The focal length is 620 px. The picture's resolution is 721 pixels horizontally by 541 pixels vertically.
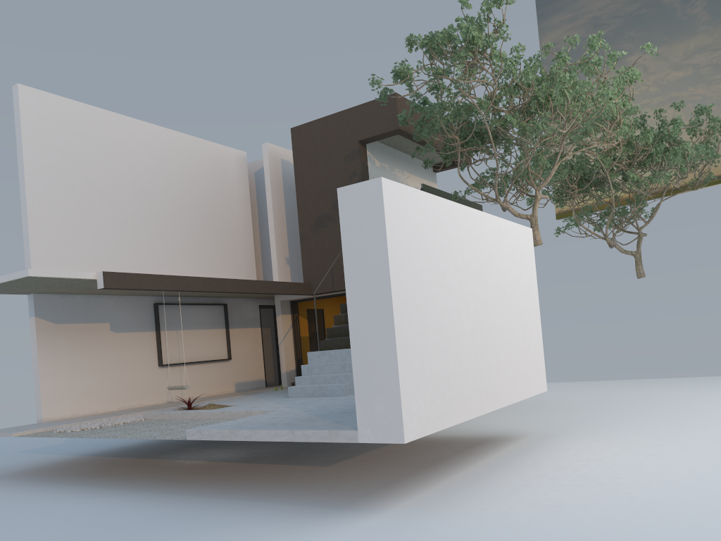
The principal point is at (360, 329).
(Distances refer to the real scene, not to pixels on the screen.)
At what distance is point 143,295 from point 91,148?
2.91 m

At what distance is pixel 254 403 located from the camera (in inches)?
384

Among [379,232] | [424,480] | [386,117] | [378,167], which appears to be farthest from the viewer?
[378,167]

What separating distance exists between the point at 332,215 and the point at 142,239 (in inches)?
155

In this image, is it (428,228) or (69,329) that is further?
(69,329)

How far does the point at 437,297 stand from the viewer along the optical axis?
623 cm

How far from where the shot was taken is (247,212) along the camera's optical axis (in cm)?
1515

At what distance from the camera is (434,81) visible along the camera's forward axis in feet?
33.3

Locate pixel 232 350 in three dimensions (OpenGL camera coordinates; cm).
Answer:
(-295, -49, -1433)

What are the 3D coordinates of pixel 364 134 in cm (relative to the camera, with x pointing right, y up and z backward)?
(8, 402, -1285)

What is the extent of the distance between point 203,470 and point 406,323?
171 inches

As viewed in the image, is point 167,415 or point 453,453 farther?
point 167,415

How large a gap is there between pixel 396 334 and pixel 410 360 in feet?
1.03

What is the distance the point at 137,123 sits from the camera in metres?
12.6

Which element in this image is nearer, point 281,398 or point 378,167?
point 281,398

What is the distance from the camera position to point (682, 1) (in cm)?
1963

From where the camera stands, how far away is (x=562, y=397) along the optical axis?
1364cm

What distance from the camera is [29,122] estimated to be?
10.7 meters

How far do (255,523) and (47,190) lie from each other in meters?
8.11

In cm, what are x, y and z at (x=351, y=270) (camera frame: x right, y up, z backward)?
(-8, 54, -570)

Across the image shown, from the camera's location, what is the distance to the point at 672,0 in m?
19.9

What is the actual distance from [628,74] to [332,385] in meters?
7.27

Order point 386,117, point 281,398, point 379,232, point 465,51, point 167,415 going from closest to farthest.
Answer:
point 379,232, point 465,51, point 167,415, point 281,398, point 386,117
